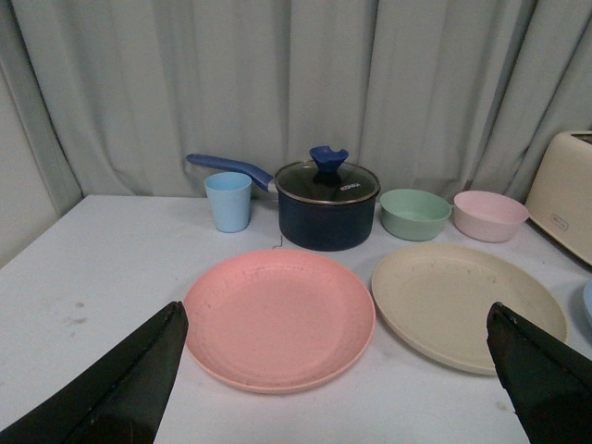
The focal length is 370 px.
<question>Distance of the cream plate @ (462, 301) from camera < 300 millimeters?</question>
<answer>No</answer>
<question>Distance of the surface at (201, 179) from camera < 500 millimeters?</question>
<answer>No</answer>
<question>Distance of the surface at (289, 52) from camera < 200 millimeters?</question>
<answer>No</answer>
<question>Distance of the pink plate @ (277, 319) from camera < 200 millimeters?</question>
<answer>No</answer>
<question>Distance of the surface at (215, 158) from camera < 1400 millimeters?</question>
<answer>Yes</answer>
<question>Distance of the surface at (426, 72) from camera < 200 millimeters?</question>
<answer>No</answer>
